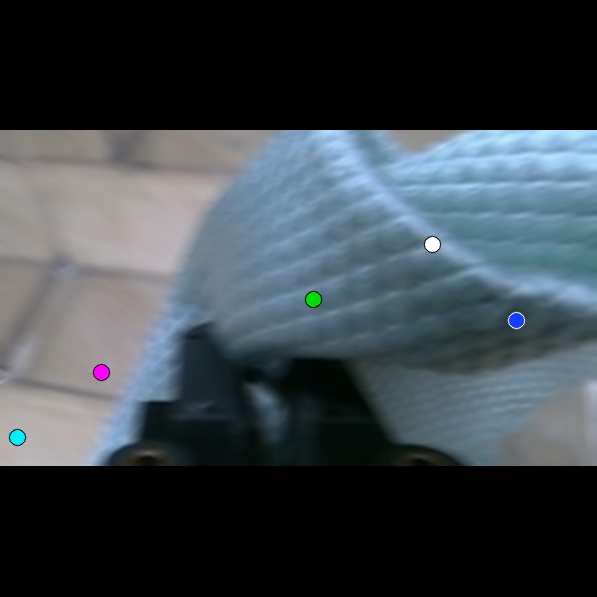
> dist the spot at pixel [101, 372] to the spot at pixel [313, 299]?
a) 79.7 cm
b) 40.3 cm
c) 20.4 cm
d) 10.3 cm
d)
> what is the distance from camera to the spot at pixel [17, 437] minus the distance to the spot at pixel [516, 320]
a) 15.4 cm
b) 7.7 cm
b)
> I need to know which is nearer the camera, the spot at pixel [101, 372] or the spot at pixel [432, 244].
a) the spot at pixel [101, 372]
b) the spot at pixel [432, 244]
b)
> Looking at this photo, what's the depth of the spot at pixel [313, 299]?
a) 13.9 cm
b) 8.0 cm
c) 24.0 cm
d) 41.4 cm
b)
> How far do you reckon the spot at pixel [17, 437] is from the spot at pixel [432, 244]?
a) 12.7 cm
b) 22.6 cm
a)
